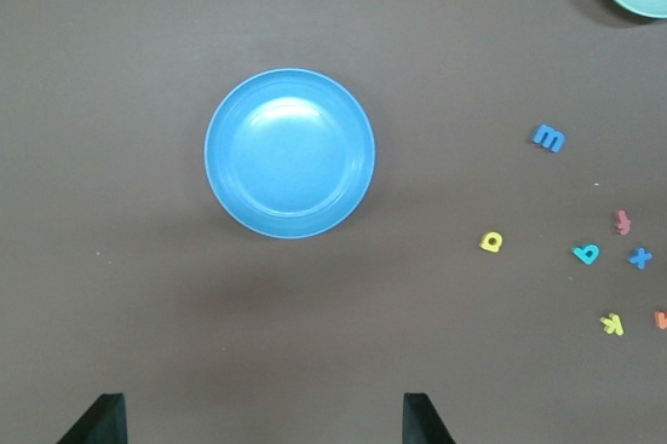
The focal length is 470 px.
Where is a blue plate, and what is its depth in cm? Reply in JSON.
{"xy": [289, 153], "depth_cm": 56.7}
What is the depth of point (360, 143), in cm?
55.9
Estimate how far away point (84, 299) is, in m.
0.600
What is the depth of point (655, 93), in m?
0.581
